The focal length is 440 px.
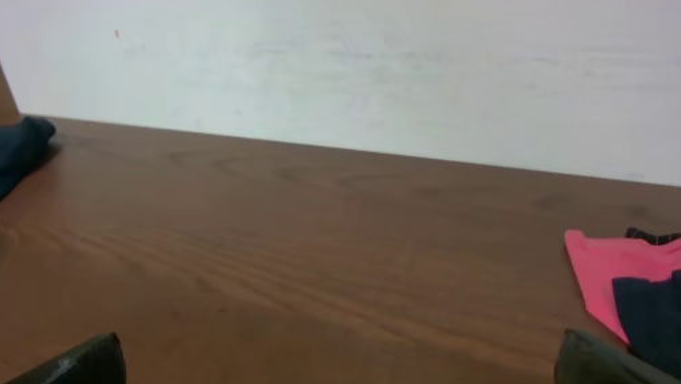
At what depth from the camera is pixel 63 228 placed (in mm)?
504

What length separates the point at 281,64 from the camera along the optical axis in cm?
65.7

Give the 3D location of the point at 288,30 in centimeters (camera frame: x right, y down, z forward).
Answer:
(-7.4, -22.8, 63.0)

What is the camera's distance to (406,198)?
21.00 inches

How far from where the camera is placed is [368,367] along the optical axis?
0.312 metres

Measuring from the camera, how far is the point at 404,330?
342mm

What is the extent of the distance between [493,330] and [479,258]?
9.5cm

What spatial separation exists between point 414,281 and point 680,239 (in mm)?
252

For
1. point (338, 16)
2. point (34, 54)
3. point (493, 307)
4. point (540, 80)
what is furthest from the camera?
point (34, 54)

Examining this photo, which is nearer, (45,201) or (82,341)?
(82,341)

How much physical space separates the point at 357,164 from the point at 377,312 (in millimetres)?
298

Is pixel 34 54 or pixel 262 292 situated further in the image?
pixel 34 54

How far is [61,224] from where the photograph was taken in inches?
20.12

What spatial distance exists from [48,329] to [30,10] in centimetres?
70.5

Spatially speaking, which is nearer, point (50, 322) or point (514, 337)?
point (514, 337)

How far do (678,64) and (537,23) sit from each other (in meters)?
0.152

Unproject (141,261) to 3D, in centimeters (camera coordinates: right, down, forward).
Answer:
(-20.1, 7.0, 44.0)

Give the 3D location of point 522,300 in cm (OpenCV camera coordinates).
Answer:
(15.3, 9.1, 36.7)

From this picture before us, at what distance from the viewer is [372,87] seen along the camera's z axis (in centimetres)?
62.0

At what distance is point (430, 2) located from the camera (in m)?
0.544

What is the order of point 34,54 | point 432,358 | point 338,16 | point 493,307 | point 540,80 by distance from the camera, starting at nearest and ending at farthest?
point 432,358, point 493,307, point 540,80, point 338,16, point 34,54

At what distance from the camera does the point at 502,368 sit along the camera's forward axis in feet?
1.005

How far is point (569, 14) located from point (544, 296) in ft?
1.062
